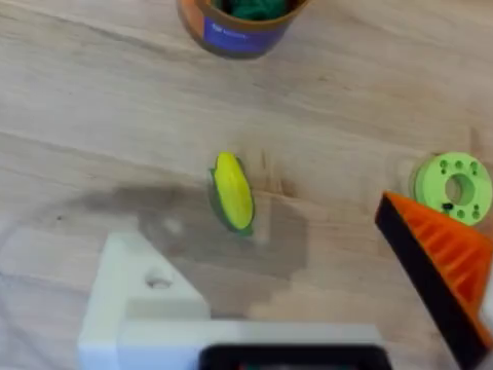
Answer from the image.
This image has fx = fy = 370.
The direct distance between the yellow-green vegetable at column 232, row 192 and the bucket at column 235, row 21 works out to 16.4 cm.
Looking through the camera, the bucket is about 33.8 cm away.
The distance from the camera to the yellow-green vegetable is 39.1 cm.
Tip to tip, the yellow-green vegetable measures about 9.1 cm.
